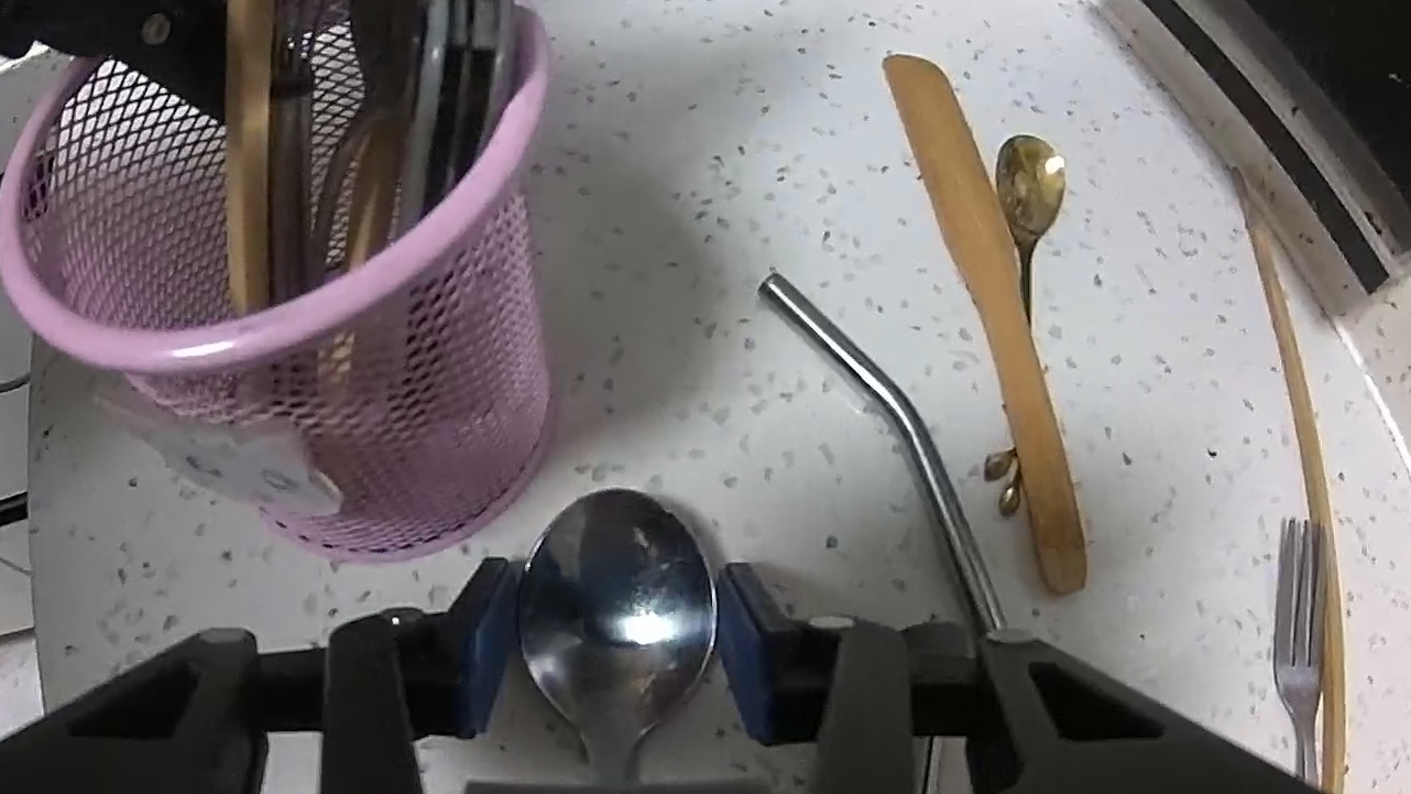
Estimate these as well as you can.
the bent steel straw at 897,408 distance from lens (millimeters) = 189
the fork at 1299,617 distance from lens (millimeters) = 163
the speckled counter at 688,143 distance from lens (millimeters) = 231
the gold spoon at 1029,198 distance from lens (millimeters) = 217
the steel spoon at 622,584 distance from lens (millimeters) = 147
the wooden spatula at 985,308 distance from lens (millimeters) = 204
